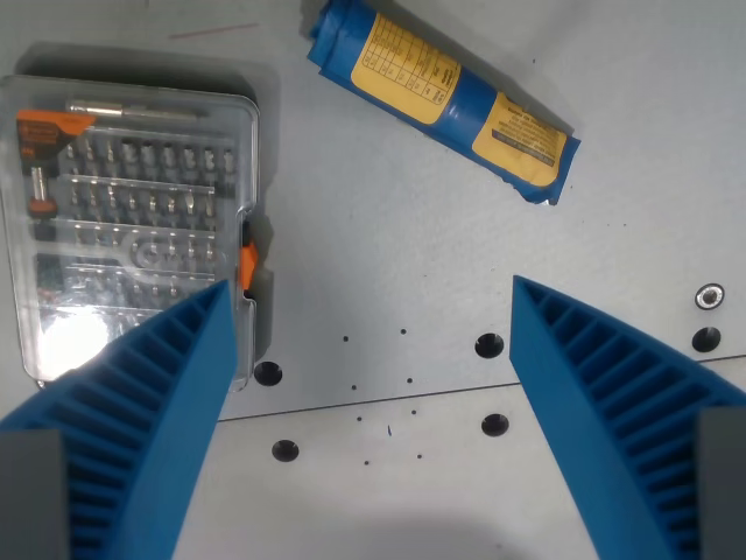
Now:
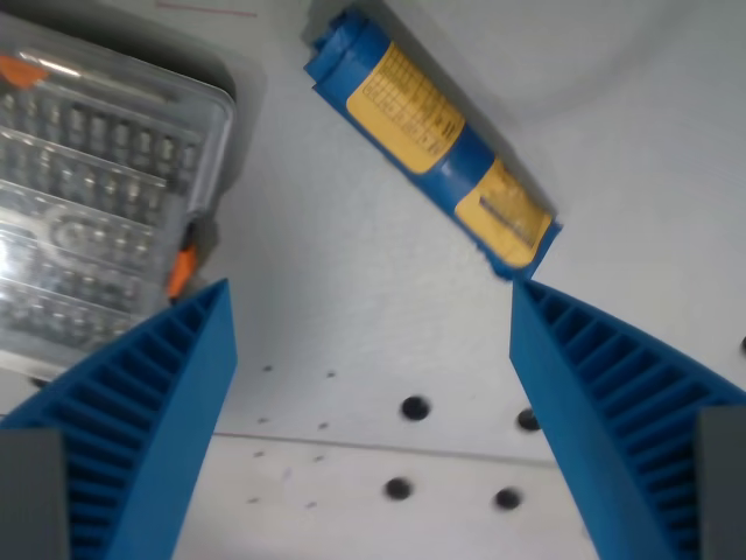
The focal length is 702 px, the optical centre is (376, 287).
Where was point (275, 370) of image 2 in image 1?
[352, 338]
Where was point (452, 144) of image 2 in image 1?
[454, 88]
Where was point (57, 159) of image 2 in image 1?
[121, 191]
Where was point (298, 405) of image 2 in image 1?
[380, 366]
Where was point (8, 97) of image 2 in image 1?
[69, 147]
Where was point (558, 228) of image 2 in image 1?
[576, 142]
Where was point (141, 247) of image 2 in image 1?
[209, 252]
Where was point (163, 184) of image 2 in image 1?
[213, 191]
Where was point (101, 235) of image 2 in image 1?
[173, 248]
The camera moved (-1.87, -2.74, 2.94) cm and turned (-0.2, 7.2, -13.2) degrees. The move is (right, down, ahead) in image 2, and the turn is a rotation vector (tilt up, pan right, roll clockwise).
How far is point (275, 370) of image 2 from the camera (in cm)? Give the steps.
Match in image 1: (352, 338)
Lens distortion: small
Corrected for the turn = (352, 338) rotated by (0.2, -7.2, 13.2) degrees = (253, 319)
Shift in y = 319 - 370 = -51 px
Pixels from centre = 319 - 287 = 32 px
Depth = (focal length * move down - pixels from centre * move ahead) / shift = (702 * (-2.74) - 32 * 2.94) / (-51) = (-1923.48 - 94.08) / (-51) = -2017.56 / (-51) = 39.6 cm
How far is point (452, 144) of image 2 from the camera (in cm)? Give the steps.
Match in image 1: (454, 88)
Lens distortion: small
Corrected for the turn = (454, 88) rotated by (0.2, -7.2, 13.2) degrees = (409, 100)
Shift in y = 100 - 144 = -44 px
Pixels from centre = 100 - 287 = -187 px
Depth = (focal length * move down - pixels from centre * move ahead) / shift = (702 * (-2.74) - (-187) * 2.94) / (-44) = (-1923.48 - (-549.78)) / (-44) = -1373.7 / (-44) = 31.2 cm
